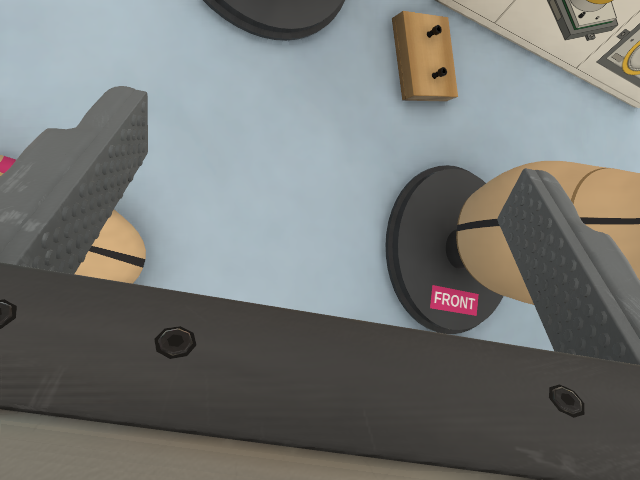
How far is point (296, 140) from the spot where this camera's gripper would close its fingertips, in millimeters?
280

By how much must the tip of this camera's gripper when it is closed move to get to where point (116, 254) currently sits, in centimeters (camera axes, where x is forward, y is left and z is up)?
(16.1, 13.2, -3.3)

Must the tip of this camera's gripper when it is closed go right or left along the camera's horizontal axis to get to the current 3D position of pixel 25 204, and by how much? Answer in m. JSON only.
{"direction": "left", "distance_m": 0.058}

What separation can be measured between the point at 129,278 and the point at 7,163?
0.097 m

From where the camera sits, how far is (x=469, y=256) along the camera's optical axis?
0.385 m

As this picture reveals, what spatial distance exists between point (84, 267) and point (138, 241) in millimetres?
38

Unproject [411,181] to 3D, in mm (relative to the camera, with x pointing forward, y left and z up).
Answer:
(480, -88, 56)

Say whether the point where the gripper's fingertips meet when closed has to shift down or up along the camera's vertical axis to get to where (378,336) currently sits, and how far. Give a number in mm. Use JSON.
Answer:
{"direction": "down", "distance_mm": 37}

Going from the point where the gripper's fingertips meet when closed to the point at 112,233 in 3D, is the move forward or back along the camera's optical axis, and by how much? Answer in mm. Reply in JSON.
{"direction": "forward", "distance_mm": 159}

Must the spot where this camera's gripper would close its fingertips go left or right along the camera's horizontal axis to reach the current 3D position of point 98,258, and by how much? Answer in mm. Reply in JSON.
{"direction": "left", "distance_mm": 139}

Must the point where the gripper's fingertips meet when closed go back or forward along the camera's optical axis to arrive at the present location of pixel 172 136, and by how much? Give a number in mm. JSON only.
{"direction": "forward", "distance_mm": 218}

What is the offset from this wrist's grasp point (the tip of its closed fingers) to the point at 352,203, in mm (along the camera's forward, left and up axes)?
(299, -24, 9)

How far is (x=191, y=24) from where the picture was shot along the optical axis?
1.247ft

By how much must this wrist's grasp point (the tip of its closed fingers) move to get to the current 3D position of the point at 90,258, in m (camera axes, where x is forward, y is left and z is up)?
(0.149, 0.142, -0.035)

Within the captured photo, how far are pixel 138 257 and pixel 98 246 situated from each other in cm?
2.8

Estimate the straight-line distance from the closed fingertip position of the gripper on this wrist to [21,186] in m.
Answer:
0.084

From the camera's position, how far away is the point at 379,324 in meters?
0.069

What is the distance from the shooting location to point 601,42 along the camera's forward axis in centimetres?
59.4

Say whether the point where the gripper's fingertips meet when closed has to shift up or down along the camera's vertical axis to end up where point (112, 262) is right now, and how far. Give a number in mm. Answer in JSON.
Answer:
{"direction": "down", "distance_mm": 38}

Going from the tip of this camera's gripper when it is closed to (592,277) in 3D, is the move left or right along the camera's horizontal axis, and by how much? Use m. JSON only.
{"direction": "right", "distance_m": 0.056}
